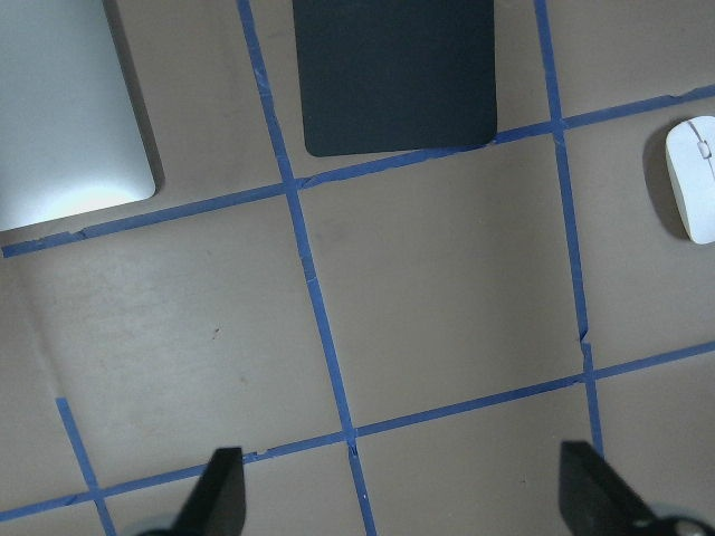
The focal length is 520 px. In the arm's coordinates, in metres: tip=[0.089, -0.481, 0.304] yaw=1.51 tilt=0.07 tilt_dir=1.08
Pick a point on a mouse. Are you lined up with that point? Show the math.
Mouse: pixel (690, 140)
Where the gripper would land: (351, 284)
Error right in the picture: about 0.293 m
Error up in the picture: about 0.122 m
Picture right, in the arm's axes = (cos(yaw), sin(yaw)) = (cos(1.51), sin(1.51)) = (0.061, 0.998)
Picture up, in the arm's axes = (-sin(yaw), cos(yaw)) = (-0.998, 0.061)
Move = error right * picture right + error up * picture up = 0.293 * (0.061, 0.998) + 0.122 * (-0.998, 0.061) = (-0.104, 0.300) m
Target = tip + move = (0.089, -0.481) + (-0.104, 0.300) = (-0.015, -0.181) m
Length of the move = sqrt((-0.104)^2 + 0.300^2) = 0.318 m
Lined up (within 0.02 m)? 0.318 >= 0.02, so no
